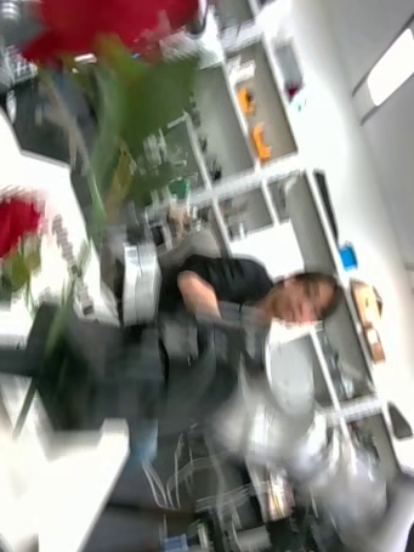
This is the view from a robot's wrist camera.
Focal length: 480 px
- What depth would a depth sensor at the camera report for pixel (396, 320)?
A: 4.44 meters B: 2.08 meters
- A
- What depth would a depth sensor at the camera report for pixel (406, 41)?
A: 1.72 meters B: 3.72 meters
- B
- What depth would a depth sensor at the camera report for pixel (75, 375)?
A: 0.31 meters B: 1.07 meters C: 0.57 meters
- A
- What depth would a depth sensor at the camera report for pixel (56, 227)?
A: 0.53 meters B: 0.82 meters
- B
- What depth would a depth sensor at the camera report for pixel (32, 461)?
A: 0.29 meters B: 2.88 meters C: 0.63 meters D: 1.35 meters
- C
